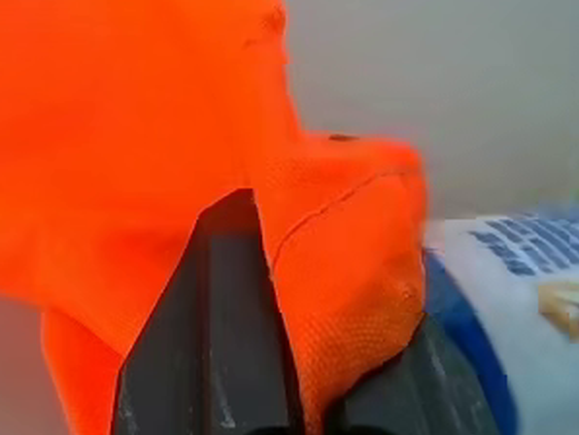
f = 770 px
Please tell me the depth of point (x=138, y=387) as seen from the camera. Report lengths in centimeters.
~6.5 cm
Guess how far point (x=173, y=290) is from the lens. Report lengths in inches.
~2.9 in
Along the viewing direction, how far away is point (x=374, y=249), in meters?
~0.070 m
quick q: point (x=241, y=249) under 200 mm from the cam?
Yep
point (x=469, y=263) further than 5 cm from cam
Yep
